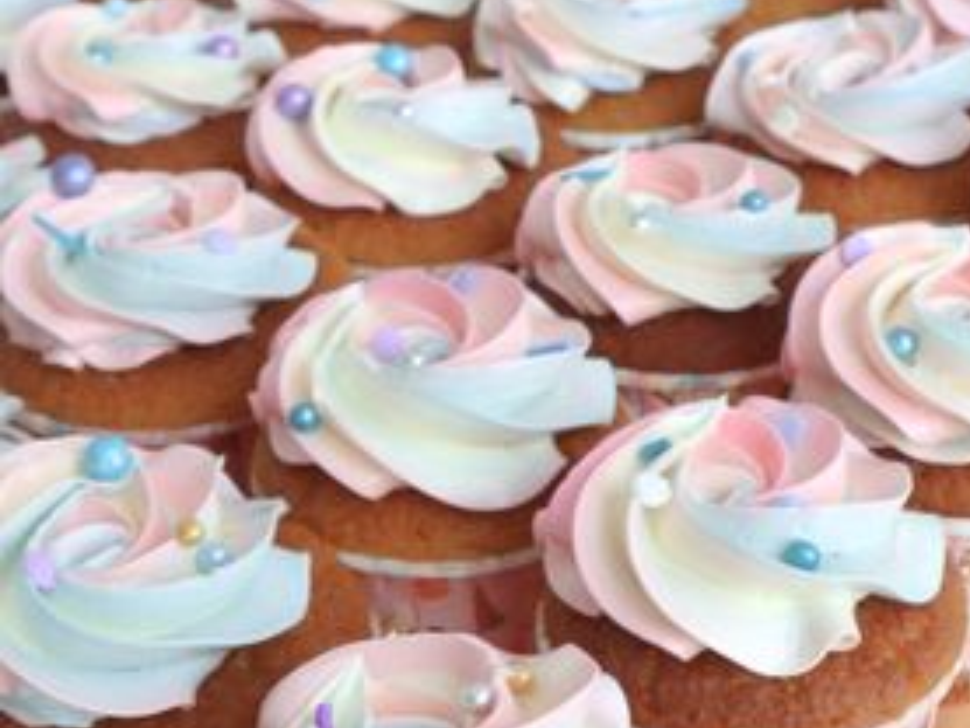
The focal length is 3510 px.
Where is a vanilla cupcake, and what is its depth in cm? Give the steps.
Position in the image: (393, 152)
Endpoints: (250, 117), (527, 190)
Apparent size = √((527 − 250)² + (190 − 117)²) = 286 px
True size ≈ 5.8 cm
Distance = focal length × true size / apparent size = 3510 × 5.8 / 286 = 71.2 cm
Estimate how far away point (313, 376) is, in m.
0.626
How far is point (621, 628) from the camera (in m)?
0.585
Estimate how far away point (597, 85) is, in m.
0.758
